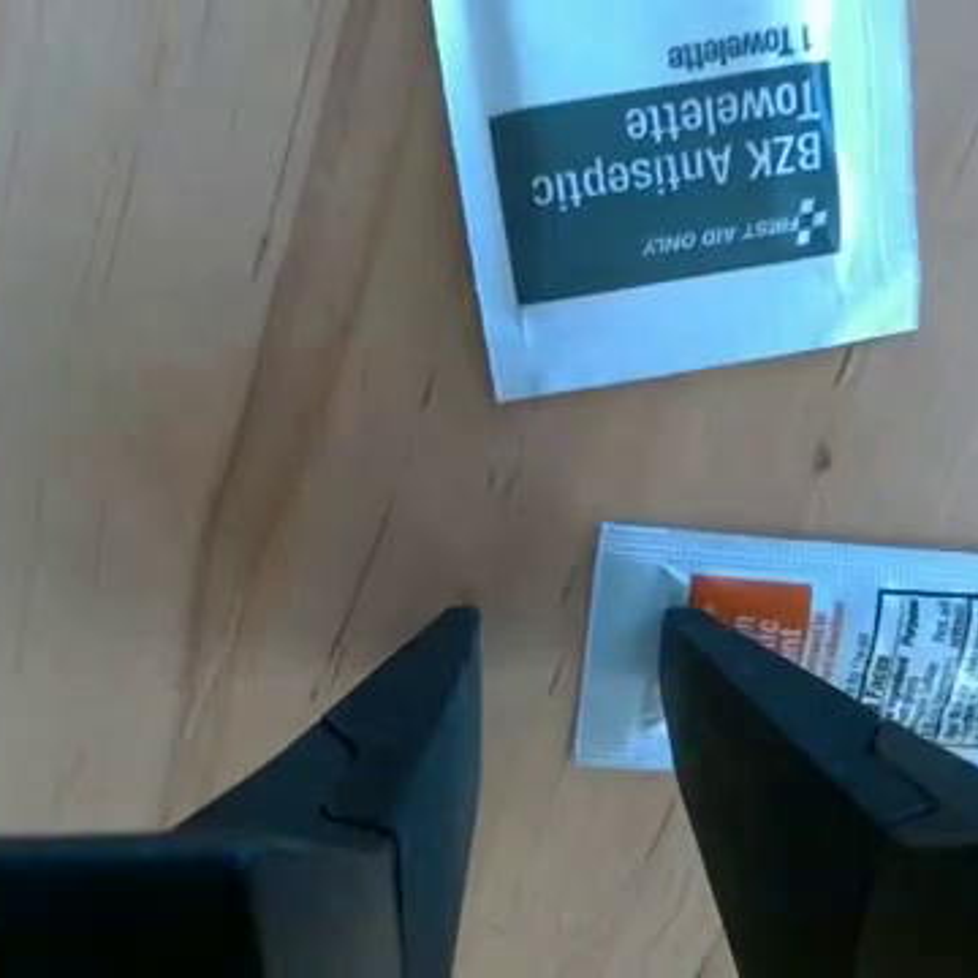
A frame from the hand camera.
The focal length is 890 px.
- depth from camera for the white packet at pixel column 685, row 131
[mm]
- 83 millimetres
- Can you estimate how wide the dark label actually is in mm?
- 17 millimetres
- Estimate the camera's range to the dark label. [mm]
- 84 millimetres
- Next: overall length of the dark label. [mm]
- 32 millimetres
